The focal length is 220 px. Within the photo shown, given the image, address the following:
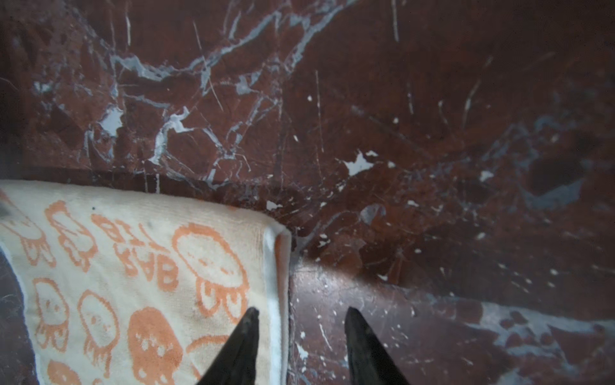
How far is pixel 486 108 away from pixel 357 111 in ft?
0.16

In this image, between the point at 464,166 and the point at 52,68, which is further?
the point at 52,68

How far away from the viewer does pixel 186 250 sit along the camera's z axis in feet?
0.41

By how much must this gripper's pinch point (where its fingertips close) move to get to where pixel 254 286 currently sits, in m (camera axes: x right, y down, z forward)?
(-0.023, -0.004, 0.023)

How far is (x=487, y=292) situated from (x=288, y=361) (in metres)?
0.12

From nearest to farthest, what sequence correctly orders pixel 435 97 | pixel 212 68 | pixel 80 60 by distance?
pixel 435 97
pixel 212 68
pixel 80 60

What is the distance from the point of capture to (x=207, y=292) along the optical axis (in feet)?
0.45

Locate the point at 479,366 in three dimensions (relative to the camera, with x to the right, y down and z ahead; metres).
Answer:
(0.087, 0.078, 0.105)

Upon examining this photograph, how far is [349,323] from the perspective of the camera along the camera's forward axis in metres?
0.09

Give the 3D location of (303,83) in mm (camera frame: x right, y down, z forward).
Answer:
(2, -49, 103)

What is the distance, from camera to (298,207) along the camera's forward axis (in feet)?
0.38

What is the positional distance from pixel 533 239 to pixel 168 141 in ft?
0.61

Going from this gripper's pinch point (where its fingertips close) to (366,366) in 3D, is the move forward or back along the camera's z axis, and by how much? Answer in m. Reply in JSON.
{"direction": "back", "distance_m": 0.028}

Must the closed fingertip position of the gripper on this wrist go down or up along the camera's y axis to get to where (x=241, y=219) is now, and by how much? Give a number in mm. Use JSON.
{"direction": "up", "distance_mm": 39}

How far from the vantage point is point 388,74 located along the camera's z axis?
3.67 inches

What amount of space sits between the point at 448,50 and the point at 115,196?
18.6 centimetres

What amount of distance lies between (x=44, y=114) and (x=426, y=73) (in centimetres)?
24.8

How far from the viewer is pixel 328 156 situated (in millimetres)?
106

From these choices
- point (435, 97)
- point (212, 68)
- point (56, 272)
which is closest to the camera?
point (435, 97)

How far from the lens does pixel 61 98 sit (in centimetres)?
14.9

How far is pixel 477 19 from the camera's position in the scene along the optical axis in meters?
0.08

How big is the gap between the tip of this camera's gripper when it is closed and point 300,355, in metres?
0.06

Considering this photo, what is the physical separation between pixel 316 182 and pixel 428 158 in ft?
0.17

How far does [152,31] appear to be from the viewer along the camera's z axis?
0.12 m

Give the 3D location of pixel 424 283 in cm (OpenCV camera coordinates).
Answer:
(6.0, 4.1, 10.5)

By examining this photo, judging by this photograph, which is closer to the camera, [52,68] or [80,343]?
[52,68]
